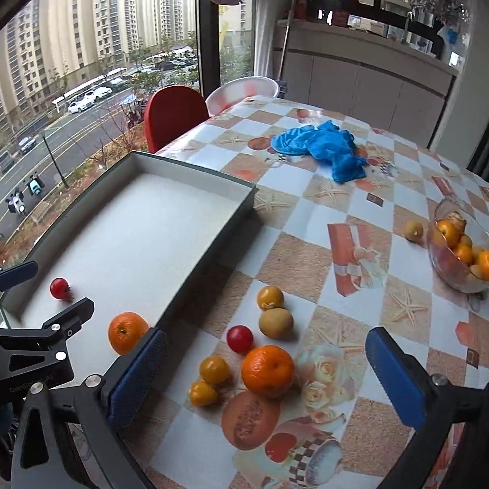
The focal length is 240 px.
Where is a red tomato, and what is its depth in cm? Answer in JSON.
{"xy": [240, 339], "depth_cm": 17.2}
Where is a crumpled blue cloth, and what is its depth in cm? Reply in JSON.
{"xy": [322, 148], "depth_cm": 32.3}
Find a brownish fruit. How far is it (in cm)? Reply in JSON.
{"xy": [276, 322], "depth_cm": 17.5}
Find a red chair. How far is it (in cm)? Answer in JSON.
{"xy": [174, 114], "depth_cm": 75.0}
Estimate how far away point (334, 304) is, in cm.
20.8
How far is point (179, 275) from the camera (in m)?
0.216
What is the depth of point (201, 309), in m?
0.201
